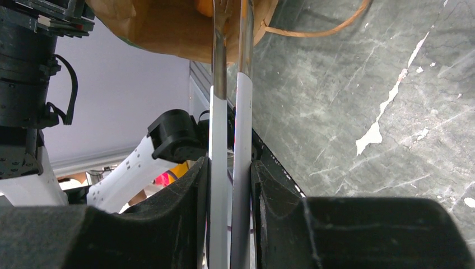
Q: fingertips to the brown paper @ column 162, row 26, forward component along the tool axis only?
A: Approx. 20.3cm
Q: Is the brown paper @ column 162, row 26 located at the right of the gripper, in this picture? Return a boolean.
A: False
